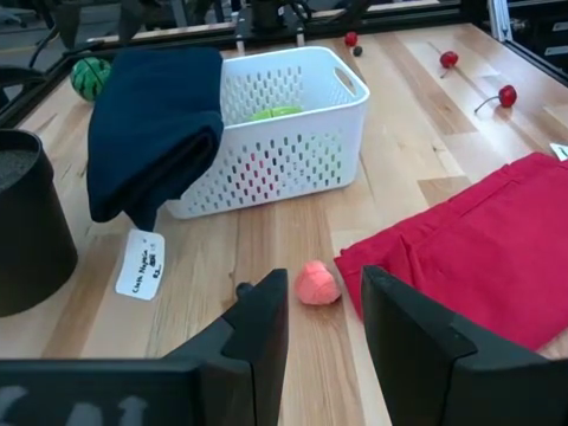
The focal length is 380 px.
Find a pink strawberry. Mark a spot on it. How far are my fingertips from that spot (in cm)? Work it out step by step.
Where the fingertips would meet: at (321, 283), depth ≈ 11.0 cm
Pink strawberry: at (317, 284), depth ≈ 25.5 cm
Forward = object depth − fingertip depth = 25.5 − 11.0 = 14.5 cm
Right of the fingertips ≈ 1.1 cm
Down from the fingertips ≈ 2.6 cm
Distance = √(forward² + right² + down²) = √(14.5² + 1.1² + 2.6²) = 14.8 cm
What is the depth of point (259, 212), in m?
0.34
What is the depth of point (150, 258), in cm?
28.6
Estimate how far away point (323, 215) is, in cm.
33.4
